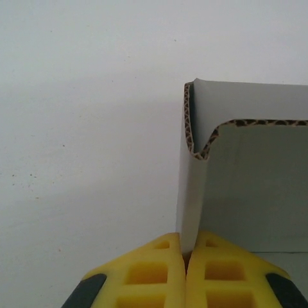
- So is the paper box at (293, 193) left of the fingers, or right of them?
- right
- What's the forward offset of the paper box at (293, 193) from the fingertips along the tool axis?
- about 21 millimeters
